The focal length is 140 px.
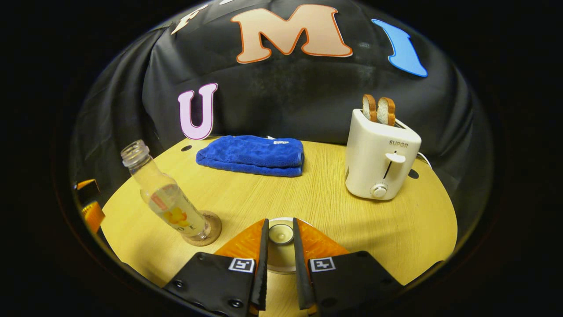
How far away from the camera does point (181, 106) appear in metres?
0.498

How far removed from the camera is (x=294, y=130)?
0.507m

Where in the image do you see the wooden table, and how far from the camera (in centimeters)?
(329,211), 24.4 centimeters

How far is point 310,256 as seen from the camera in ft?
0.256

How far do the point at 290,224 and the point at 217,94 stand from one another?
58.9 centimetres

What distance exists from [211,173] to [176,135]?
49.5 cm

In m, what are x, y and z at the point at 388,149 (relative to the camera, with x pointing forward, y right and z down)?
(0.179, 0.170, -0.024)

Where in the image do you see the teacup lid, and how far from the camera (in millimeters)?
(280, 234), 124 millimeters

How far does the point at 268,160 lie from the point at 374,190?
0.862 ft

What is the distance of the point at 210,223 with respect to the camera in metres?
0.223

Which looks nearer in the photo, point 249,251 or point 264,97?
point 249,251

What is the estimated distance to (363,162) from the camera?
22.2cm

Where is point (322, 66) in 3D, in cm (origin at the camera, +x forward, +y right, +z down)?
(32.7, 12.5, -33.8)

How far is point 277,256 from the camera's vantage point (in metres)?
0.105

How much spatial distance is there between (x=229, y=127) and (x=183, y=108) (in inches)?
10.74

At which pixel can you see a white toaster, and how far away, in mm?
(381,156), 191 mm

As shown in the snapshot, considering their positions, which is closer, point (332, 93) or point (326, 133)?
point (332, 93)

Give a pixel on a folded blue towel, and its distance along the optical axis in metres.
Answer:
(252,154), 0.389 metres

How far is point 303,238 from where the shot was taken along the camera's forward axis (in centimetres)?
10.3

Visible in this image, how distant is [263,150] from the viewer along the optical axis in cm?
41.6

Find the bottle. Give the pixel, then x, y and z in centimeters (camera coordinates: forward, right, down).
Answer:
[169,202], at (13.0, -14.4, 5.8)
